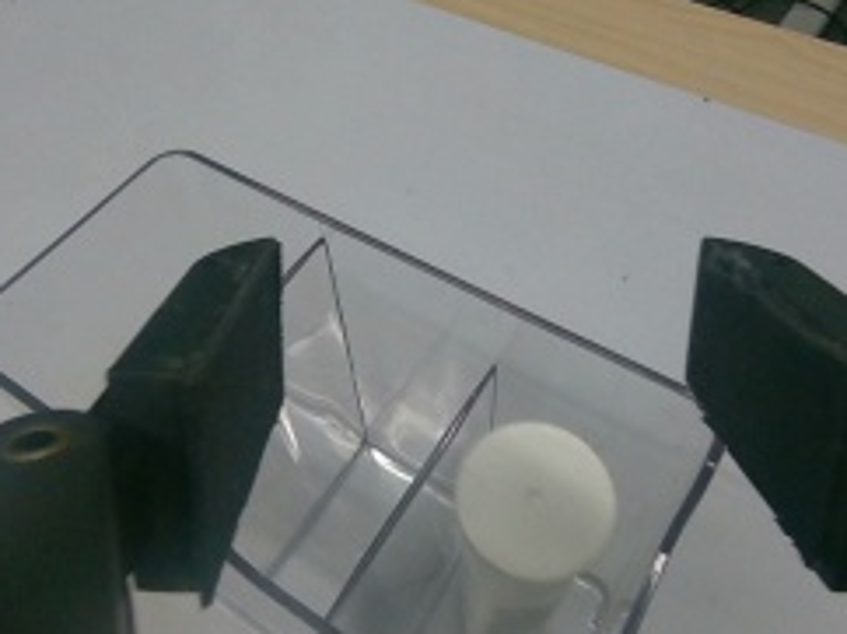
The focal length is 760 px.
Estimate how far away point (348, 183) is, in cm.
29.9
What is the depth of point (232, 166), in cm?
30.9
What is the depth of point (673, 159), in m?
0.298
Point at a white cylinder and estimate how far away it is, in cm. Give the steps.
Position in the image: (537, 492)
Endpoints: (462, 537), (615, 528)
Apparent size = √((615 - 462)² + (537 - 528)²) = 153 px
Physical size ≈ 2.4 cm
Depth = focal length · physical size / apparent size = 760 · 2.4 / 153 = 11.9 cm
